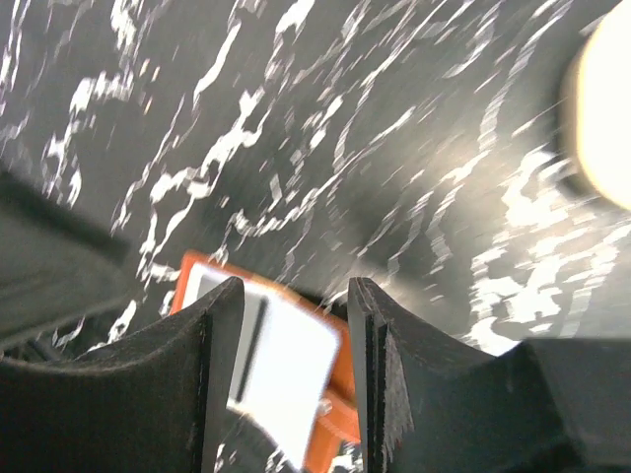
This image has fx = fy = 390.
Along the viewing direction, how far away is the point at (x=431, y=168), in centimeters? 23.4
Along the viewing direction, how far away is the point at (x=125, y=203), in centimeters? 31.0
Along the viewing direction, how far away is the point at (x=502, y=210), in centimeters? 22.5
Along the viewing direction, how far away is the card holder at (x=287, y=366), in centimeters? 25.0
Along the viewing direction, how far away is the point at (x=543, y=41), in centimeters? 21.0
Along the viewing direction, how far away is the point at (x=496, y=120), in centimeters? 22.1
